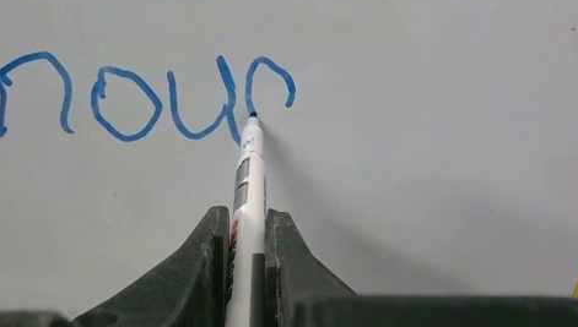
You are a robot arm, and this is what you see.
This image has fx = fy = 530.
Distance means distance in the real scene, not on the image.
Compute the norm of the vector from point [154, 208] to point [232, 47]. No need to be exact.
8 centimetres
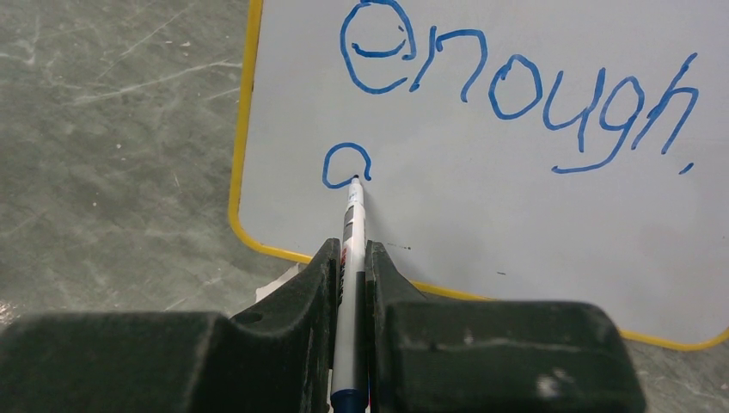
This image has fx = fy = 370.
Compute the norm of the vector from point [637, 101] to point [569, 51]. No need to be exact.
5 centimetres
